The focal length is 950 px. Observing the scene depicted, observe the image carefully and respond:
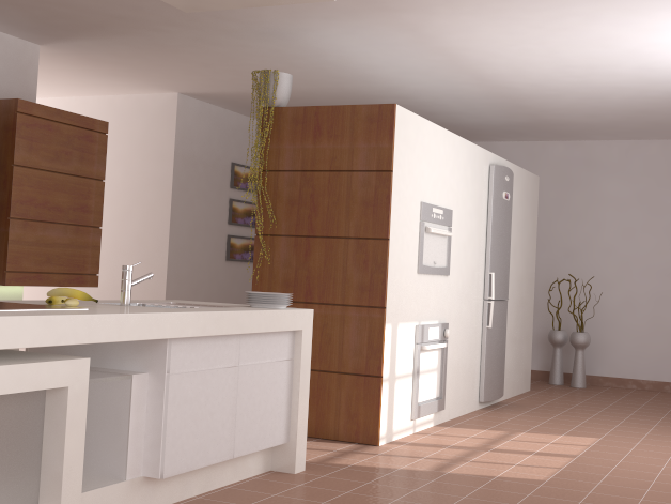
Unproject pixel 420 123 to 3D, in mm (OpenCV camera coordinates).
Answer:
(536, -808, 5944)

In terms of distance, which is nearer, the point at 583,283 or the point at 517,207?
the point at 517,207

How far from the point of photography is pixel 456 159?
6629 millimetres

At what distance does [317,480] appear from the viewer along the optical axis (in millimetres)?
4509

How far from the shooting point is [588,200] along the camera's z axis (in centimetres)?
970

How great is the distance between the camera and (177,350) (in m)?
3.77

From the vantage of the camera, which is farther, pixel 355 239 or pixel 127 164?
pixel 127 164

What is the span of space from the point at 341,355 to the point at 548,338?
14.5ft

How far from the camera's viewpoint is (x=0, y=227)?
611cm

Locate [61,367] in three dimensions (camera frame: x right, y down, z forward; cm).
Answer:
(-91, 38, 316)

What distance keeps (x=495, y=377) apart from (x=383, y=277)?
234 cm

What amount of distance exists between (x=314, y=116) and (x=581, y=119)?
11.9 feet

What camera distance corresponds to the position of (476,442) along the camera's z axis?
5.80 meters

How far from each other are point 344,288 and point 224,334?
171 centimetres

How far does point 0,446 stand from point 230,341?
1.24 metres

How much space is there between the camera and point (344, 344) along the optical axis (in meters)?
5.62

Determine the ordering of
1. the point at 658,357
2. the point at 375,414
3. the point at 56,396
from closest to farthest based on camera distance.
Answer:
the point at 56,396
the point at 375,414
the point at 658,357

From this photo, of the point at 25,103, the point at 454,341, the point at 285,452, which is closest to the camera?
the point at 285,452

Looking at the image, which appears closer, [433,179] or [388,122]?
[388,122]

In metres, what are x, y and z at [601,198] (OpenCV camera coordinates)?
(2.72, -0.55, 9.64)

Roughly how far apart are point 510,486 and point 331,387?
1.40m

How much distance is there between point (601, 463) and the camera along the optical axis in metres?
5.30

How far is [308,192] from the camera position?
18.9ft
